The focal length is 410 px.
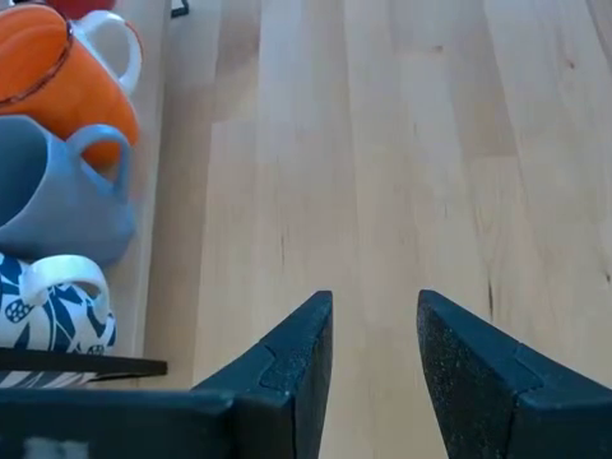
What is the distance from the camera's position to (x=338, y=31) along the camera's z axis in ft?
1.42

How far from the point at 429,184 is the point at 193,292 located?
0.735 ft

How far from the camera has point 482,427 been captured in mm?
66

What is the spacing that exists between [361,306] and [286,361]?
0.877 ft

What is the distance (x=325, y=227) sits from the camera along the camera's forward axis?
1.173ft

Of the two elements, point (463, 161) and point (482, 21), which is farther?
point (482, 21)

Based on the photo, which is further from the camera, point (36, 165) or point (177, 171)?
point (177, 171)

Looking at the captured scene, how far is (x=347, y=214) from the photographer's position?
35.7cm

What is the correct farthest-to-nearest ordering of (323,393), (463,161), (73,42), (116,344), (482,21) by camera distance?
(482,21)
(463,161)
(116,344)
(73,42)
(323,393)

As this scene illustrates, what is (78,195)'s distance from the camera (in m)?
0.28

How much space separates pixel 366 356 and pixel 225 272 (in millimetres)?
140

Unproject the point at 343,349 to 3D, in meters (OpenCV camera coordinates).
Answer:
(0.030, 0.093, 0.318)

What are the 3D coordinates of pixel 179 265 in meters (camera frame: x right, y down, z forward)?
(-0.112, 0.032, 0.374)

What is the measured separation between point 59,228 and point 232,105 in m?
0.22

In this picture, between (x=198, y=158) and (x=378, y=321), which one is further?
(x=198, y=158)

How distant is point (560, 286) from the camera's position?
0.30 meters

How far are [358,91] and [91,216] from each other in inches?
10.20

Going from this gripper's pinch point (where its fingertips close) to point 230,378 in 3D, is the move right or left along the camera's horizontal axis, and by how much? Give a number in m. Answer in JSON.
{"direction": "left", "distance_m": 0.029}

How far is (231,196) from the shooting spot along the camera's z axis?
0.39 metres

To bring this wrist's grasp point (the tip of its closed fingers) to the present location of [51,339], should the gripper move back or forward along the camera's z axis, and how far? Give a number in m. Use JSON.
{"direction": "forward", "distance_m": 0.138}

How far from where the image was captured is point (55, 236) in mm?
269

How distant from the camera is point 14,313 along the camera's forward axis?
0.735ft

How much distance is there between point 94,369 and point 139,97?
0.25 meters

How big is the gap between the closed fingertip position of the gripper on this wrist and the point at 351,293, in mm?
227

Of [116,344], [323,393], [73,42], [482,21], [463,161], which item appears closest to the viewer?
[323,393]

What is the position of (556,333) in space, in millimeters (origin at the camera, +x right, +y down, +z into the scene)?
(185, 77, 289)

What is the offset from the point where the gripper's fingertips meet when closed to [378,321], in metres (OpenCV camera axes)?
(0.039, 0.052, 0.211)
